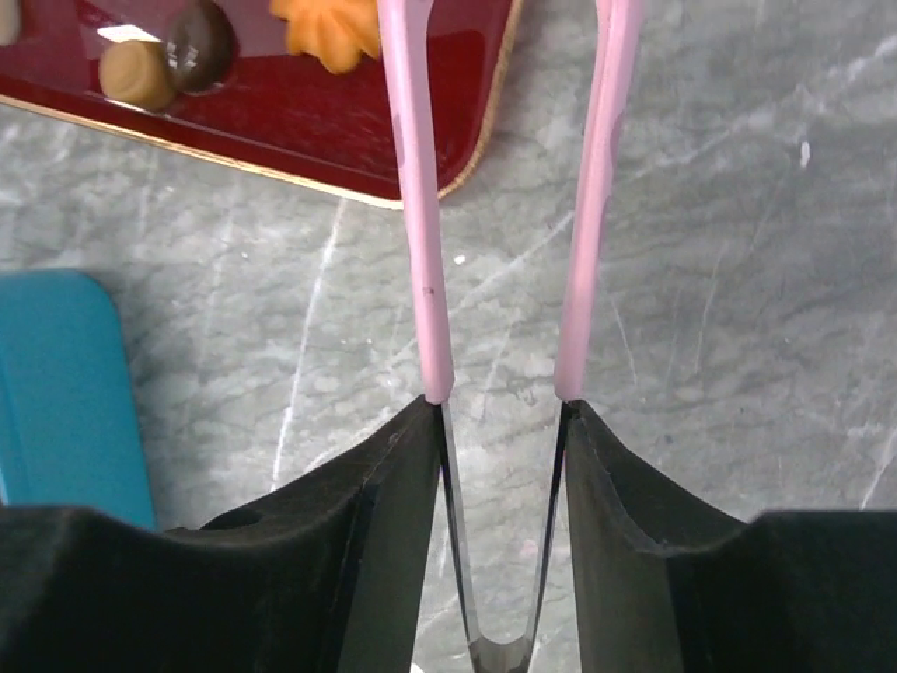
- When passing the small ribbed tan cookie at (135,77) over to the orange flower cookie at (332,31), does the object travel leftward in the photo?
- No
- Placing a thin print of this photo face down on a lightbox and looking down through the paper, which side would the teal tin at (31,318) appear on: left or right?
- Right
- From the camera's view, the space between the small ribbed tan cookie at (135,77) and the orange flower cookie at (332,31) lies on which side of the orange flower cookie at (332,31), right or left?
- Left
- Would a gripper starting at the left edge of the image have less or more risk of hitting the teal tin at (31,318) than one at the right edge?
- More
